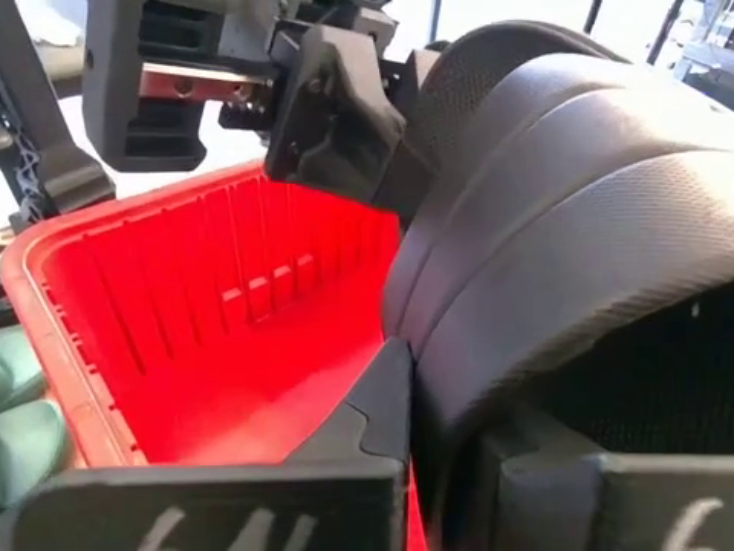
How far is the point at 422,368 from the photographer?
9.0 cm

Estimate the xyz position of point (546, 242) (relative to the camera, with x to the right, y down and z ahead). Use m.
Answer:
(0.027, -0.005, 0.075)

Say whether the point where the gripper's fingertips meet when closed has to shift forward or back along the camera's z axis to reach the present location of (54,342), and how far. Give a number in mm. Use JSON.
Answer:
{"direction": "forward", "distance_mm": 137}

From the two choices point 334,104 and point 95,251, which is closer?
point 334,104

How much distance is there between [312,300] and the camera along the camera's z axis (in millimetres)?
544

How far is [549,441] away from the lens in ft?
0.21

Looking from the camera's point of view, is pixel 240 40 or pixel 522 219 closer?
pixel 522 219

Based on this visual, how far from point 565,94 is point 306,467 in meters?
0.08

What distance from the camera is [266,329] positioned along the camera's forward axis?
50.8cm

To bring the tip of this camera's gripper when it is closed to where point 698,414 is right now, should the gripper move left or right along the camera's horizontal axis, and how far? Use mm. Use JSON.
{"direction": "right", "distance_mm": 68}

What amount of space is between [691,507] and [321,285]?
0.52m

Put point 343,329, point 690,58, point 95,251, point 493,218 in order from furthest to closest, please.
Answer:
1. point 690,58
2. point 343,329
3. point 95,251
4. point 493,218

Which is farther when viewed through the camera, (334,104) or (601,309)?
(334,104)

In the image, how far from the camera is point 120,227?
357 mm

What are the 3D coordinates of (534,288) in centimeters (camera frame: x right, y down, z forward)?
(2.4, 0.2, 7.2)

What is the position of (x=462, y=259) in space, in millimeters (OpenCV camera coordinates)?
(17, -3, 90)

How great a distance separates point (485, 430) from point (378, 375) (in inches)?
0.94

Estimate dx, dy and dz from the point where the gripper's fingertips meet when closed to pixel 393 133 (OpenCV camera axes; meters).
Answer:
(-0.003, -0.068, 0.065)

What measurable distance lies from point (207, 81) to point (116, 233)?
0.706 ft

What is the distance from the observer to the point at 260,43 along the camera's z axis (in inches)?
7.09

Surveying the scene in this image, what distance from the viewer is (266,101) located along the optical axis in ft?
0.63

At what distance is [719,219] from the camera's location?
6.4 cm

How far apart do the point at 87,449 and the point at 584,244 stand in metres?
0.23

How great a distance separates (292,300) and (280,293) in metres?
0.03

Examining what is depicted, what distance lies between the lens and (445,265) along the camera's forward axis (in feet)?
0.31

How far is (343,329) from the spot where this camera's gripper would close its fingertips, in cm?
41.4

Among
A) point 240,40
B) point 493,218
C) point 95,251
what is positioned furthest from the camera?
point 95,251
